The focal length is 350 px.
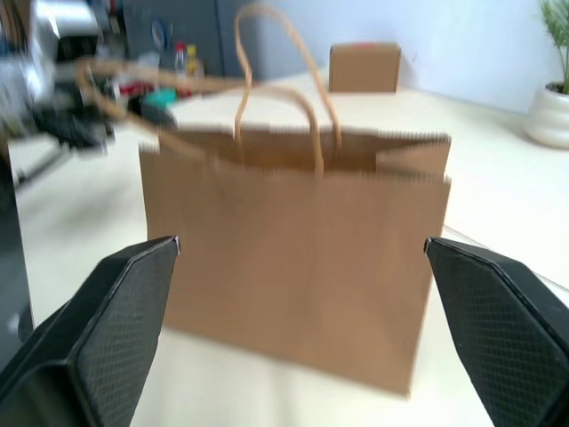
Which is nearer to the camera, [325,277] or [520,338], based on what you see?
[520,338]

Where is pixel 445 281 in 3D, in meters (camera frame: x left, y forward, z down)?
(-0.044, 0.092, 0.018)

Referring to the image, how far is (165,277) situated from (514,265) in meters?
0.082

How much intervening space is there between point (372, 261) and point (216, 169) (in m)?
0.099

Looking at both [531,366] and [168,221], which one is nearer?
[531,366]

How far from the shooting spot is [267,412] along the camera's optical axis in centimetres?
22.1

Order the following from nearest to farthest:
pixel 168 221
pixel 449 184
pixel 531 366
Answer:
pixel 531 366 < pixel 449 184 < pixel 168 221

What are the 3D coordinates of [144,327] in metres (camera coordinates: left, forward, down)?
(0.029, 0.076, 0.026)

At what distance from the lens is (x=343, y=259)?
192 millimetres

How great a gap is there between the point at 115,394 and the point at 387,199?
0.142m

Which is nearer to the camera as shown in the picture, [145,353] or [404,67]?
[145,353]

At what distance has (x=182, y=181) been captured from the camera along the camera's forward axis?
211 millimetres

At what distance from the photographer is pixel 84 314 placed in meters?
0.060

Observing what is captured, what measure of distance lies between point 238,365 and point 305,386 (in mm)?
49

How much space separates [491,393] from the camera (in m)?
0.071

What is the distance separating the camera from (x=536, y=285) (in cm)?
6.7

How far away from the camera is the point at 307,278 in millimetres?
205

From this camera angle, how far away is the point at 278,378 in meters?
0.238

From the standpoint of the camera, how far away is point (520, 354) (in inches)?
2.47

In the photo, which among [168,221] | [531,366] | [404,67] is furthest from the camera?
[404,67]

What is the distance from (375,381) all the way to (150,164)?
0.196 m

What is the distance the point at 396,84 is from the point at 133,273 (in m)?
0.821

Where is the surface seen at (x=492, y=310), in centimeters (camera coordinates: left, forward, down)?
(-4.3, 7.0, 2.0)
